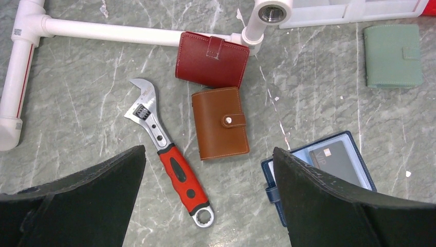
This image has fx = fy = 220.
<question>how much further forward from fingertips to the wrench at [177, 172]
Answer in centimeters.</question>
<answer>7.3 centimeters</answer>
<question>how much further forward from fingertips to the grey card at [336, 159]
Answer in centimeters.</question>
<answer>9.3 centimeters</answer>
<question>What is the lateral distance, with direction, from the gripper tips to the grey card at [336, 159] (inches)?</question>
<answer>7.4 inches right</answer>
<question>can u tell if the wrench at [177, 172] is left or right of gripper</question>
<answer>left</answer>
